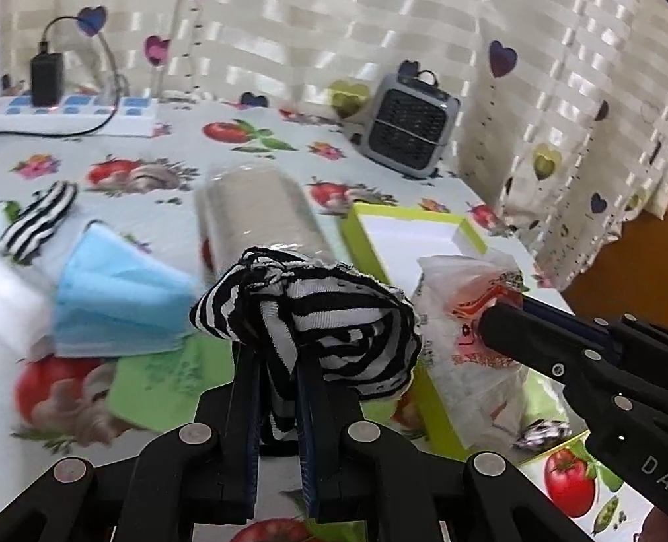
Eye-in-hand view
Q: which one closer to camera, the point at (384,241) or the point at (199,420)?
A: The point at (199,420)
Q: What's the camera's distance to the point at (611,360)?
A: 128 millimeters
Q: Which has more distance from the camera: the point at (35,32) or the point at (558,102)?
A: The point at (558,102)
Q: How far apart are the point at (199,420) and the point at (384,241) in real space, point to point?
A: 351 millimeters
Q: What's the straight distance from the point at (558,102) over to the point at (35,32)?
A: 899 millimeters
Q: In this picture, how far from the camera is the point at (429,301)?
A: 156 millimeters
Q: Give the depth of the point at (381,94) relative to the camera.
A: 520 millimeters
